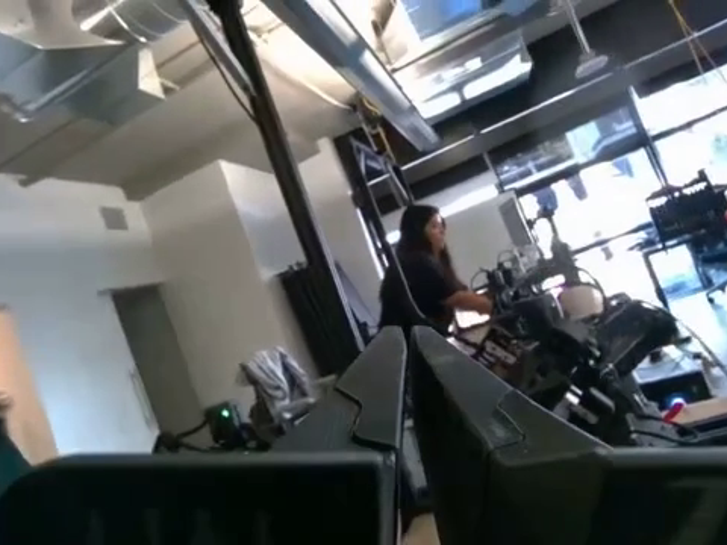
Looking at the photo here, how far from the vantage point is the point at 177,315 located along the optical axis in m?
5.186

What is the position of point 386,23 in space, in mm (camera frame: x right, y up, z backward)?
(200, 2118, -4183)

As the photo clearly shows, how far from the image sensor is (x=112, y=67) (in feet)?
9.825

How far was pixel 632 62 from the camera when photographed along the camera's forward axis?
487.2 centimetres

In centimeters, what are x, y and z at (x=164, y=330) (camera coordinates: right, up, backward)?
(-205.9, -60.4, -510.9)

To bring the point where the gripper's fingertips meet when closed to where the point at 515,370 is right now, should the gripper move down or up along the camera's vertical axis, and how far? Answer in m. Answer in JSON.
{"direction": "down", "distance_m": 0.112}

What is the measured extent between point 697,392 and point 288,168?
7.805 feet

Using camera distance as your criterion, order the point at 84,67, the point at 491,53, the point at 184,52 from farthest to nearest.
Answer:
the point at 491,53 > the point at 184,52 > the point at 84,67

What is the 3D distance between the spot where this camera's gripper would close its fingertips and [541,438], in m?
0.049

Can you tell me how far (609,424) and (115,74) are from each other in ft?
10.871

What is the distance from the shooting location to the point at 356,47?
3.470 metres

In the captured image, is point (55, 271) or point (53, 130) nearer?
point (53, 130)

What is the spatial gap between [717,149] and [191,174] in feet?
17.162

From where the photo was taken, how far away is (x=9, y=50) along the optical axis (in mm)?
2556

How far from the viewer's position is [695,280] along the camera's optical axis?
4774 millimetres

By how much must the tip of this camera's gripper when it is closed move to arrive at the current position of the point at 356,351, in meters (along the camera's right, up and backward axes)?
(-0.024, -0.124, -0.781)

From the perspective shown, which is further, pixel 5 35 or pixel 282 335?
pixel 282 335

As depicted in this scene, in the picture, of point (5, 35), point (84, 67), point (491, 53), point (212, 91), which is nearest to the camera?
point (5, 35)

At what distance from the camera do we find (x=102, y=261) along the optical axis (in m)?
4.658

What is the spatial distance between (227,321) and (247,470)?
516.0 centimetres

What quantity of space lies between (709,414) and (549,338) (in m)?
0.383

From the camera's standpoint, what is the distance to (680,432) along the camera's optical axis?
788 millimetres

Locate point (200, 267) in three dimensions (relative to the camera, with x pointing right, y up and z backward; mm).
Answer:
(-1670, 53, -5075)

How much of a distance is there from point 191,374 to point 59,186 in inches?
86.38

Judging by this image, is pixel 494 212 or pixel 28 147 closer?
pixel 28 147

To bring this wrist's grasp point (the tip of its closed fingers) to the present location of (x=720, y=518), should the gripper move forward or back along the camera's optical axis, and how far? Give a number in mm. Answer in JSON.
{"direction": "back", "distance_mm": 73}

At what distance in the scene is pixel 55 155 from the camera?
404.3cm
